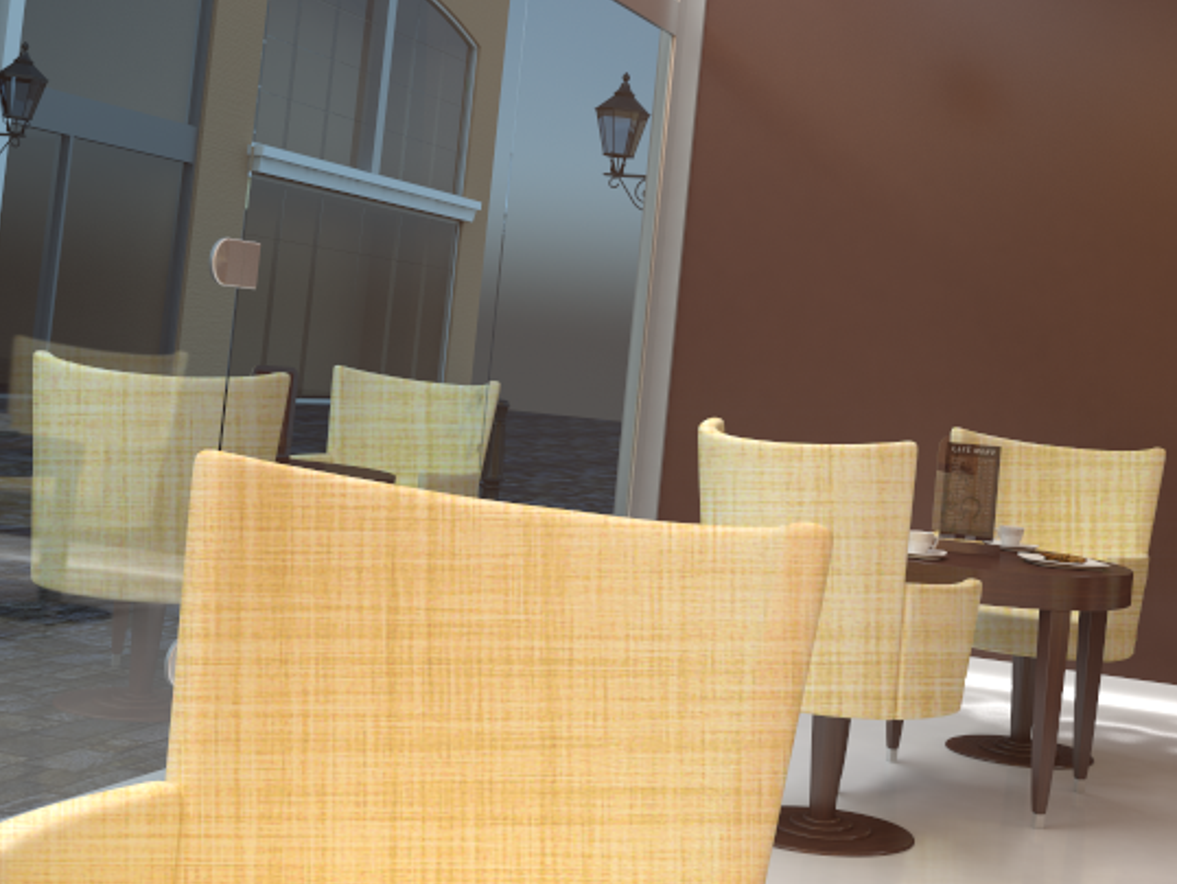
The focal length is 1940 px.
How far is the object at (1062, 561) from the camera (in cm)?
552.3
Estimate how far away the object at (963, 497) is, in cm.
563.4
